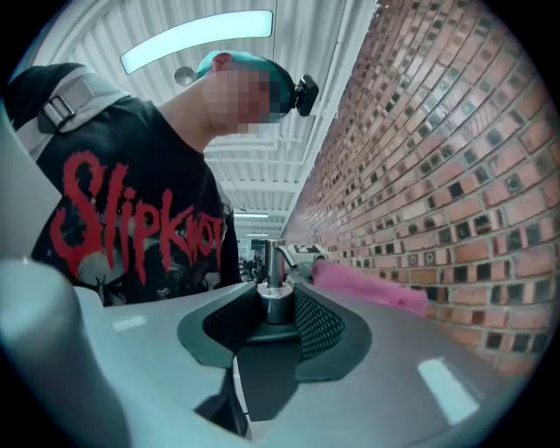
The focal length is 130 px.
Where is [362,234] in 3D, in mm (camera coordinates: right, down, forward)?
(502, 89, 702)

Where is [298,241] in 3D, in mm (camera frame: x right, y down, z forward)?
(400, 404, 2474)

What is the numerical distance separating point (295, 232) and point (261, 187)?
132.3 centimetres

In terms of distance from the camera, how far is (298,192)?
8.827 feet

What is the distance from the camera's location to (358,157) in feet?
2.406

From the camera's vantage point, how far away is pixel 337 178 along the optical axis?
1.038 meters

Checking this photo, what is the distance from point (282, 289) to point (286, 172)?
2850 mm

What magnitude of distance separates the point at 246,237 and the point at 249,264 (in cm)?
104.4

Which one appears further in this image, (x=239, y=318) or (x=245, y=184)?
(x=245, y=184)

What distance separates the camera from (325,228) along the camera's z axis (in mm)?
1264

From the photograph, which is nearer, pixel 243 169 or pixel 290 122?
pixel 290 122

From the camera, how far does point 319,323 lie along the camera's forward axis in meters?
0.068

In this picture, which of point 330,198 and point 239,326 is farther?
point 330,198

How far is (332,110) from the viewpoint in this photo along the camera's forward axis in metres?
1.015

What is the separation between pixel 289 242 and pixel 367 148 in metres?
3.298

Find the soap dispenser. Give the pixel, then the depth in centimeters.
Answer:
(277, 293), 9.9 centimeters

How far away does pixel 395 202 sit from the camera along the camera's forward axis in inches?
18.56

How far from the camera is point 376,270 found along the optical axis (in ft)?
1.826
